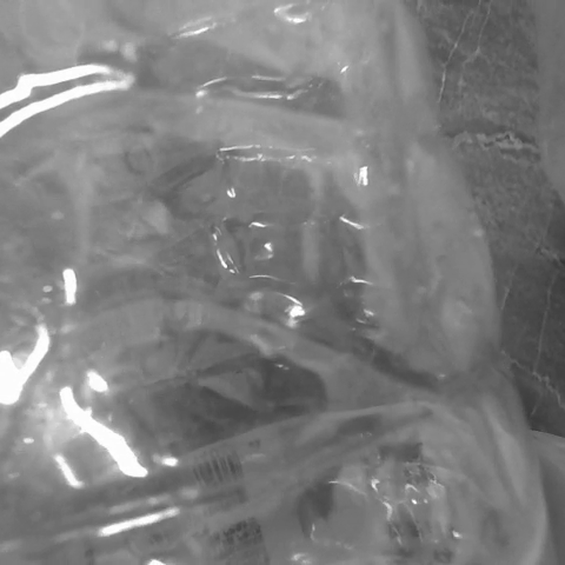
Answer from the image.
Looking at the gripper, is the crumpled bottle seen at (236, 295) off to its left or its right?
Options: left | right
left
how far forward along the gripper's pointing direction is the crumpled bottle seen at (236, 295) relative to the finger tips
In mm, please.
15 mm.
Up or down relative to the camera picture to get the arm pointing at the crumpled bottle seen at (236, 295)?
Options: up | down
up
